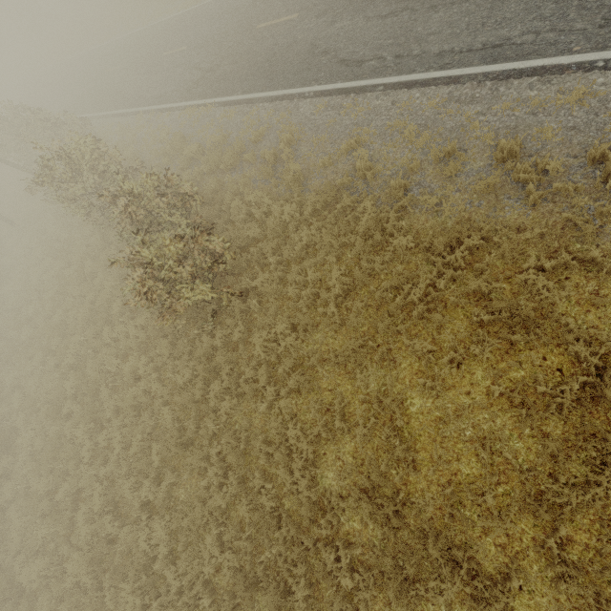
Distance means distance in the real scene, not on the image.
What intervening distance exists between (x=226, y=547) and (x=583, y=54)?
1256 cm

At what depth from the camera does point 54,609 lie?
8.14m

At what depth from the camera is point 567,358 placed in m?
5.04

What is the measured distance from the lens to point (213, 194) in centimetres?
1030

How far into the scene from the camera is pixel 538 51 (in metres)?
6.71

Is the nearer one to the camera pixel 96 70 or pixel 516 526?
pixel 516 526

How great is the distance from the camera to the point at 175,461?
25.9ft

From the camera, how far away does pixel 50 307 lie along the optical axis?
42.9 ft

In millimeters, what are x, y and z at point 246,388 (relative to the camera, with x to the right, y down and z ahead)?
(-1391, 1957, 7238)

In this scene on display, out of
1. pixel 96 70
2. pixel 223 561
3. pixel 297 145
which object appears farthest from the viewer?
pixel 96 70

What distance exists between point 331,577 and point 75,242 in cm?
1578

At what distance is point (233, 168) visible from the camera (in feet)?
35.5

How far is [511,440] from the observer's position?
466 cm

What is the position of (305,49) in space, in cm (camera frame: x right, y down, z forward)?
(2, -902, 1075)

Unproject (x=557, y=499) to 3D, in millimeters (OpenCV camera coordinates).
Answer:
(3426, 2646, 4160)

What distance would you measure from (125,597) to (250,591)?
3021 mm

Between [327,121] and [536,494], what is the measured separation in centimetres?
1010

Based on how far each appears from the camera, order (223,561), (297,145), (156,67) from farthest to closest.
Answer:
(156,67) → (297,145) → (223,561)

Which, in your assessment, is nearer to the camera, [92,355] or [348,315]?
[348,315]

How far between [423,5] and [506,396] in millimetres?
10723

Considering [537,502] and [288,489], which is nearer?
[537,502]

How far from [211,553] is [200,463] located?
1767 mm

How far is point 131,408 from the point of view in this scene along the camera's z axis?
891 cm
